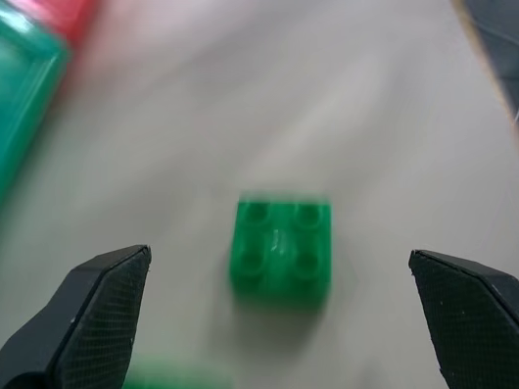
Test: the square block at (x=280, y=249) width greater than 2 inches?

no

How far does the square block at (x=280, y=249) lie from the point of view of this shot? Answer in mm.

133 millimeters

